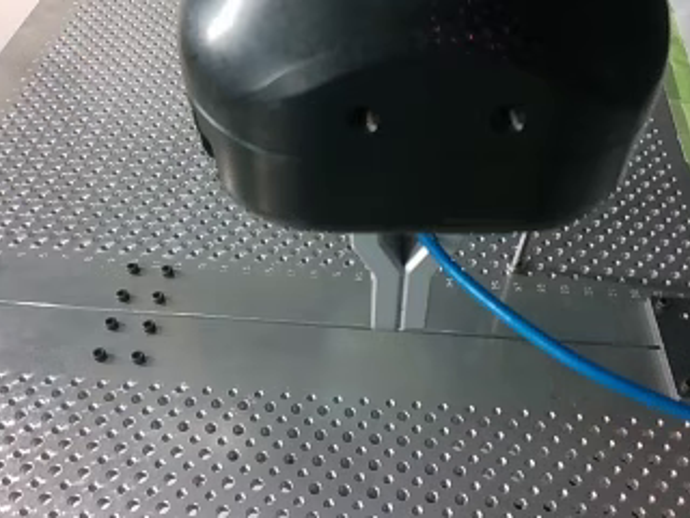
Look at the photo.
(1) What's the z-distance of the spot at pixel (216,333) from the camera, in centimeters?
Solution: About 53 cm from the camera.
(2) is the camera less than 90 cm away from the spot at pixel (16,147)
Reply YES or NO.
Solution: YES.
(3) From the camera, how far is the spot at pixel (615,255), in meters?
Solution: 0.60 m or so.
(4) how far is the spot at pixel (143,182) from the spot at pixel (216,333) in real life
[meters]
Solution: Just about 0.21 m.
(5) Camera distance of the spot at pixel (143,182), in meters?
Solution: Estimated at 0.65 m.
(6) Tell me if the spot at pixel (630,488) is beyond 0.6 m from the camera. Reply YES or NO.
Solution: NO.
